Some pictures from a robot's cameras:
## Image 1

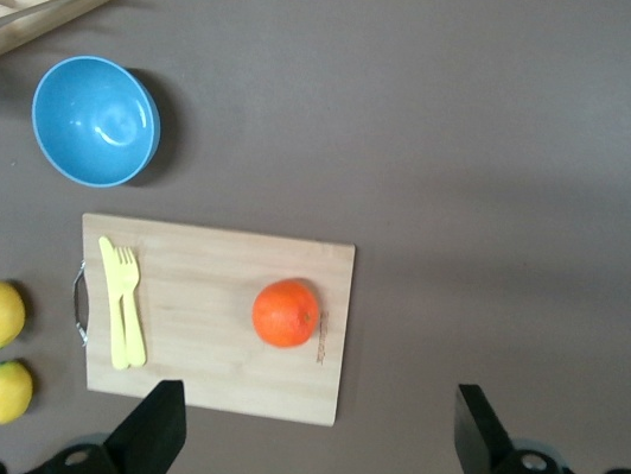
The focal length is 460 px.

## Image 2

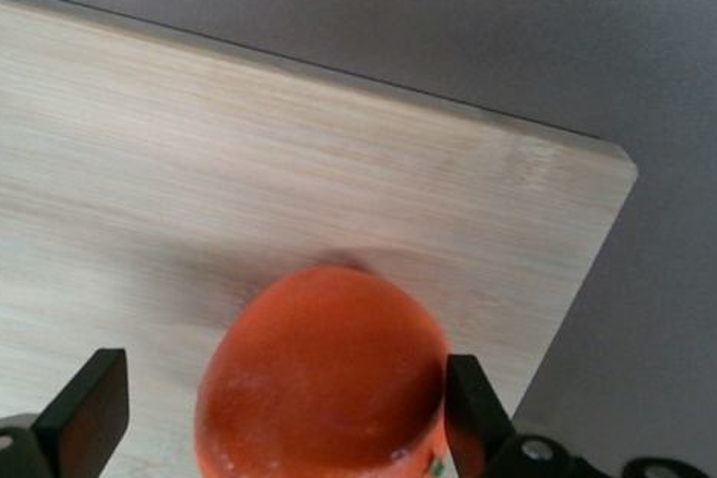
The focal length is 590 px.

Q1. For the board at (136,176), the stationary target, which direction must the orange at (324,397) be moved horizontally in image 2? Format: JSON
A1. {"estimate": "left"}

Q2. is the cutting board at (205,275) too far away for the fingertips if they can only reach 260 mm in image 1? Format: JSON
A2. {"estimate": true}

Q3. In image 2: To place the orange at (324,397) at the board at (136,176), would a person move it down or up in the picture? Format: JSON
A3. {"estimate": "up"}

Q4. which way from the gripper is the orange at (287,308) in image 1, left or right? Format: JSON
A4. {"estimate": "left"}

